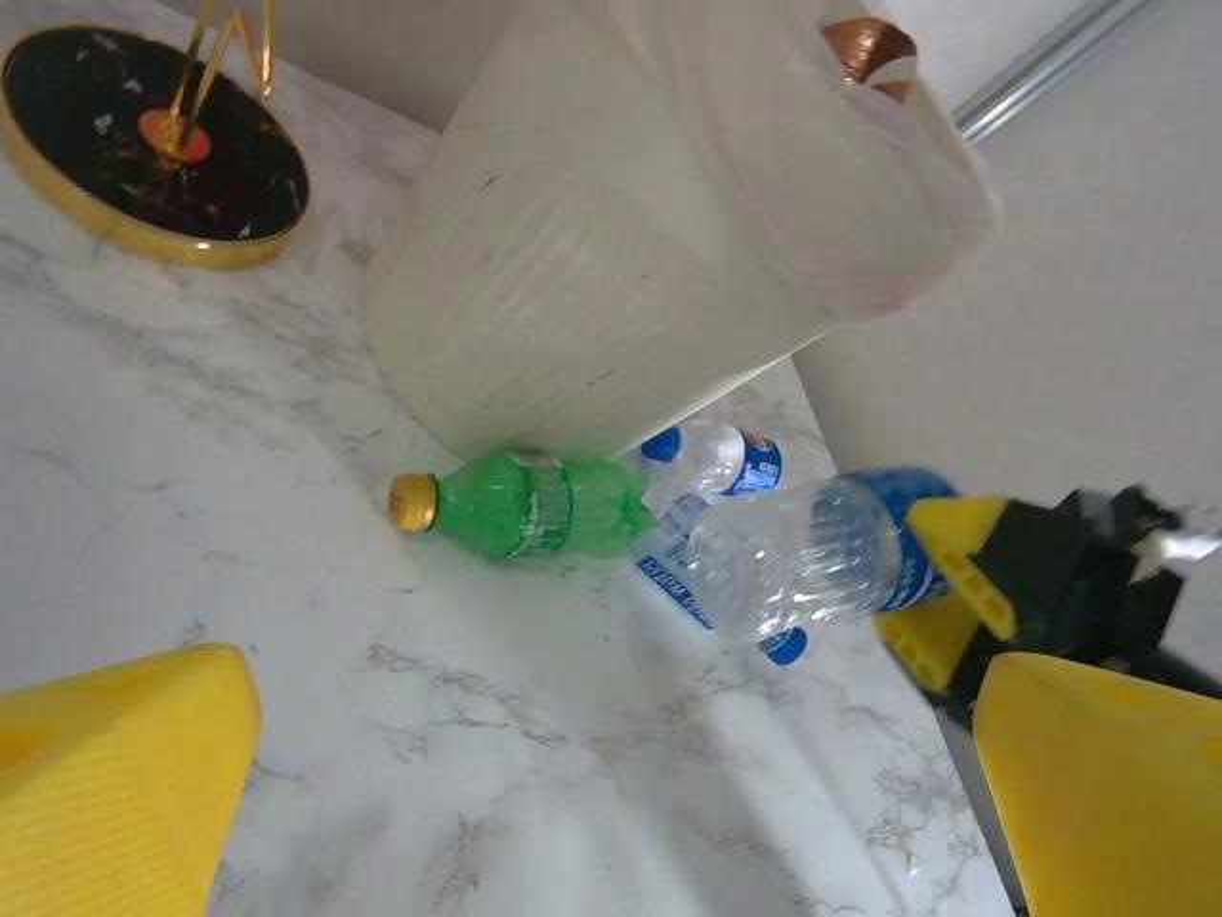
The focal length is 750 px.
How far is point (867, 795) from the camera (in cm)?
58.0
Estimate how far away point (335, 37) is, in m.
0.555
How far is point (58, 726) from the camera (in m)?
0.072
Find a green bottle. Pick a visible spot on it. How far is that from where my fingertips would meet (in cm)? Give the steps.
Where the fingertips would meet: pixel (616, 688), depth ≈ 9.5 cm
Green bottle: pixel (510, 505), depth ≈ 41.1 cm
Ahead = object depth − fingertip depth = 41.1 − 9.5 = 31.6 cm
Right of the fingertips ≈ -5.5 cm
Down from the fingertips ≈ -0.2 cm
Straight-line distance = √(ahead² + right² + down²) = √(31.6² + (-5.5)² + (-0.2)²) = 32.1 cm
